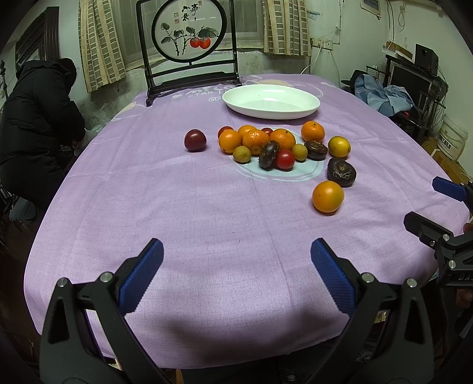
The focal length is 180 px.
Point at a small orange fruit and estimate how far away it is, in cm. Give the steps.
Location: (286, 140)
Edges: (274, 130), (292, 148)
Apparent size = sqrt((292 - 274)^2 + (148 - 130)^2) = 25 px
Actual size: about 4.1 cm
Distance from the camera = focal length * actual size / apparent size = 180 * 4.1 / 25 = 29.5 cm
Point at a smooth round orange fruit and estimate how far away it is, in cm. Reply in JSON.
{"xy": [327, 195], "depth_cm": 18.7}
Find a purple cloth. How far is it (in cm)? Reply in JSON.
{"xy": [237, 289], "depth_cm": 14.3}
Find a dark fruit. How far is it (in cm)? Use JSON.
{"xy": [340, 171], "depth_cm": 22.6}
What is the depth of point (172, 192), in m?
0.241
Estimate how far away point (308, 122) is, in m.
0.303
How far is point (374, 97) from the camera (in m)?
0.830
